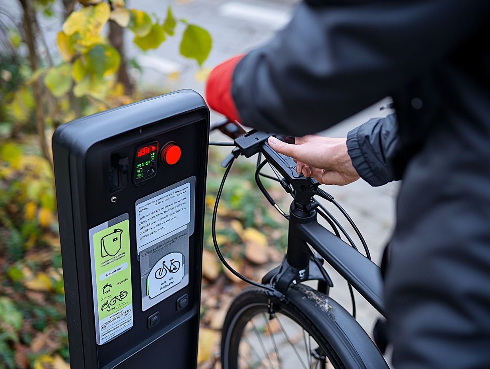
How far away does the bicycle tire seen at (300, 311) sit from the point where this was shot? (Unit: m) Reply in plain English.
Maybe 1.60 m.
Which one is farther, camera-wise: the point at (115, 185) or the brake cable seen at (217, 246)? Reply in plain English.
The brake cable seen at (217, 246) is the farther one.
I'd like to know the distance between the jacket sleeve seen at (375, 150) and the jacket cuff seen at (361, 160). (Unit: m) Reply in plain English.
Around 0.03 m.
What's the camera's distance to the jacket sleeve seen at (375, 150)? (Unit: m) Reply in plain English.
1.42 m.
What distance separates the point at (133, 114) from the camera? (Unit: m) Reply in plain English.
That's 1.33 m.
The jacket cuff seen at (361, 160) — depth? (Unit: m) Reply in plain English.
Looks like 1.44 m.
